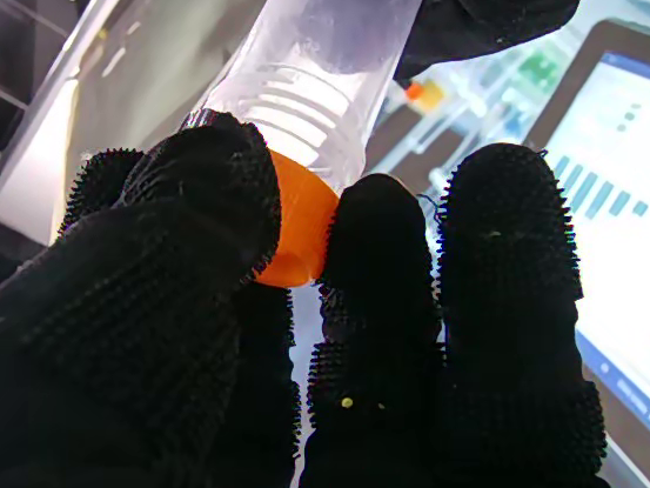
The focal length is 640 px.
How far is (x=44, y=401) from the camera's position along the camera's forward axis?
0.186ft

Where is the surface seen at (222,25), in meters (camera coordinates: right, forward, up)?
(-0.269, 1.672, 0.561)

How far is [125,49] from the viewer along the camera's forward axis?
7.460 feet

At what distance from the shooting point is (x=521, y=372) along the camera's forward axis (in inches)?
4.37

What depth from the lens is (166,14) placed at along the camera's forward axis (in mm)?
2115

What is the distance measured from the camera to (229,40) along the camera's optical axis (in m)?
1.569

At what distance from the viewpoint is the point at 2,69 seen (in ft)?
14.550

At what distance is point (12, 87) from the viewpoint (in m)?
4.453

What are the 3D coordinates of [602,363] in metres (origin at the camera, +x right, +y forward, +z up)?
(0.275, 0.705, -0.123)

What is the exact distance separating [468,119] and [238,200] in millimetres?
945

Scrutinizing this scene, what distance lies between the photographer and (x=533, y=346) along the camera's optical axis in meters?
0.111

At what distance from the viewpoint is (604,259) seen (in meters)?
0.760

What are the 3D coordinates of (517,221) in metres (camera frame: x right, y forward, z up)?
(0.029, 0.108, 0.003)
